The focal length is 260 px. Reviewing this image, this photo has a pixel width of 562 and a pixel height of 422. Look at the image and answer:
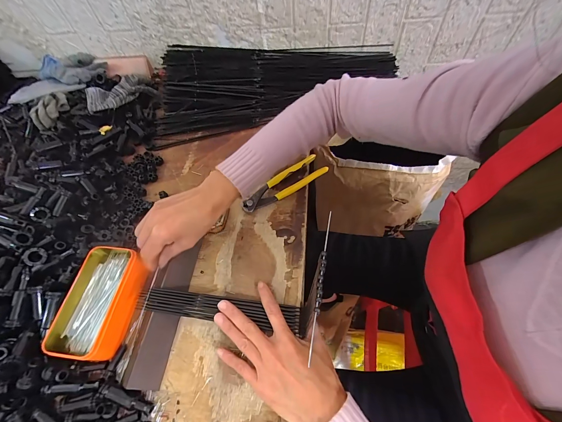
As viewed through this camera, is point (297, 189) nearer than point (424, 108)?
No

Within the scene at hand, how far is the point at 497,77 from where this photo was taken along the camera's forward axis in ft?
0.726

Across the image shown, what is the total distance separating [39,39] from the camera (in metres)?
0.615

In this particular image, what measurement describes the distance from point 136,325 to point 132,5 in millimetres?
622

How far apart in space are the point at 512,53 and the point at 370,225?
561 millimetres

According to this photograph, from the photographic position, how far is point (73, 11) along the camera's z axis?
55.8cm

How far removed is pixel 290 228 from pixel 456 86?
0.913ft

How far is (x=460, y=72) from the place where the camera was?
0.257 meters

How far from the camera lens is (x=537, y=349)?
204 mm

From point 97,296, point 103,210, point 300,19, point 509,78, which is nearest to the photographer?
point 509,78

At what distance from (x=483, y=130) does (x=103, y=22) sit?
0.748m

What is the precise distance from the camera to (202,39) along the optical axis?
1.917 ft

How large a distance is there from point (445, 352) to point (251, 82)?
620mm

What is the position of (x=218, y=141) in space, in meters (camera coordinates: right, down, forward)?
(-0.129, -0.144, 0.535)

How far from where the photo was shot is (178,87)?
563mm

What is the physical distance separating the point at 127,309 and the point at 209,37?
22.42 inches

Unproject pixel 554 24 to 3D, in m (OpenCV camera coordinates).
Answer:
(0.555, -0.378, 0.526)

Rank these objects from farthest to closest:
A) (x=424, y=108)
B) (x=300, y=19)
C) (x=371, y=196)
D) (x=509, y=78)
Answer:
1. (x=371, y=196)
2. (x=300, y=19)
3. (x=424, y=108)
4. (x=509, y=78)

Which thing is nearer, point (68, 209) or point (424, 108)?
point (424, 108)

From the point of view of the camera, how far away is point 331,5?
0.519 m

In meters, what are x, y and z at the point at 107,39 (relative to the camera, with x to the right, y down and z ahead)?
(-0.404, -0.398, 0.606)

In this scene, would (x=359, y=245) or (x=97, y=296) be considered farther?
(x=359, y=245)

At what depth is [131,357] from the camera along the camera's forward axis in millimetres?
346
